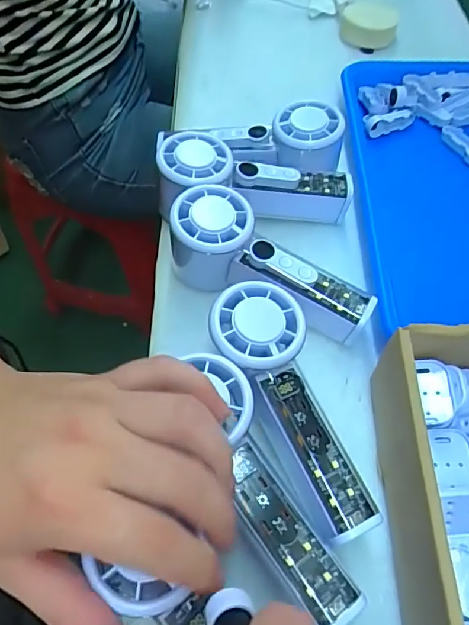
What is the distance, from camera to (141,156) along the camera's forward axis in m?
0.718

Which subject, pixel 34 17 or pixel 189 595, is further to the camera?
pixel 34 17

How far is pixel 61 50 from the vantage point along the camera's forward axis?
62.6cm

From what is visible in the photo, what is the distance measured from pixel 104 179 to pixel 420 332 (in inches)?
23.26

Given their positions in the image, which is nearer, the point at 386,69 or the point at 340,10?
the point at 386,69

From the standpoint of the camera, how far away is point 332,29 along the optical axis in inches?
23.25

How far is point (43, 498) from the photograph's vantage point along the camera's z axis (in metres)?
0.174

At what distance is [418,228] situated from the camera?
0.513 metres

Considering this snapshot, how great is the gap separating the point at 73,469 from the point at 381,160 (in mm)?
414

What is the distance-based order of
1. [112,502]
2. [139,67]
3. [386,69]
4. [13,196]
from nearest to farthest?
[112,502] → [386,69] → [139,67] → [13,196]

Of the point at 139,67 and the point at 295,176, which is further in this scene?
the point at 139,67

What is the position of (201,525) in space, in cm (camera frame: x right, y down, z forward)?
(-1.4, 9.2, 20.2)

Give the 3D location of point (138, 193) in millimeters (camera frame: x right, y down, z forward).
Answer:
(-154, -190, 754)

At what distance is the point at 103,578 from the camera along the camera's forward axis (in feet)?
0.681

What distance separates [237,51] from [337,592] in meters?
0.682

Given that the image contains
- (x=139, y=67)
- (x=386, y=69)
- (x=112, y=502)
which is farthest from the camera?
(x=139, y=67)

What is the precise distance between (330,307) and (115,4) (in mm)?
597

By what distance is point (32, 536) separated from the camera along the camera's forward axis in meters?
0.178

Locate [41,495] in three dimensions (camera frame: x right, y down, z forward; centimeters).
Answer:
(-7.2, 6.8, 17.4)

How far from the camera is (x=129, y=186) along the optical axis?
73.7cm

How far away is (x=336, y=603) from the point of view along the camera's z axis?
225mm

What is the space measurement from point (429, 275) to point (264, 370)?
341mm

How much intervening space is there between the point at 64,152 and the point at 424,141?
50.5 centimetres
